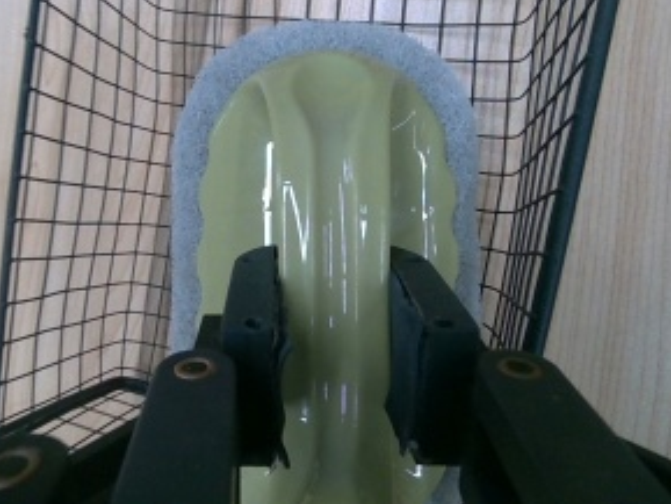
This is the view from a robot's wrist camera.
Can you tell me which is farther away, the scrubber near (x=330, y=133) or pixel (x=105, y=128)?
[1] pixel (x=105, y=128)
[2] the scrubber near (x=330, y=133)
1
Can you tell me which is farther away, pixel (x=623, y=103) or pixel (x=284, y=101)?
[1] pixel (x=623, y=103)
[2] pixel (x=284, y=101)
1
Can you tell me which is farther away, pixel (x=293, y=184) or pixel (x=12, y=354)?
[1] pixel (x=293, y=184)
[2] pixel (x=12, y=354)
2
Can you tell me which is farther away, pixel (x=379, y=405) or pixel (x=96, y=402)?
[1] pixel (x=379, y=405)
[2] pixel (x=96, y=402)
2
